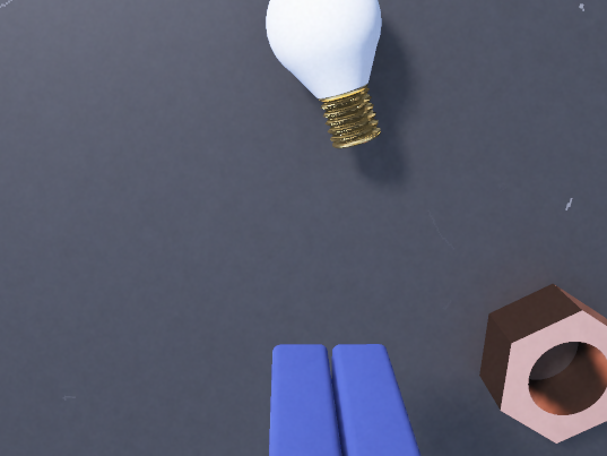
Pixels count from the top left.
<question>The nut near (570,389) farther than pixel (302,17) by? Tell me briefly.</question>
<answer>Behind pixel (302,17), at a greater camera distance, sits the nut near (570,389), by 5.5 cm.</answer>
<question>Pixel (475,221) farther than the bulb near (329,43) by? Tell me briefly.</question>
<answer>Behind the bulb near (329,43), at a greater camera distance, sits pixel (475,221), by 4.6 cm.</answer>
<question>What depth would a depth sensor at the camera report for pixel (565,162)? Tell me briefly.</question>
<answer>The range from the camera to pixel (565,162) is 19.2 cm.</answer>
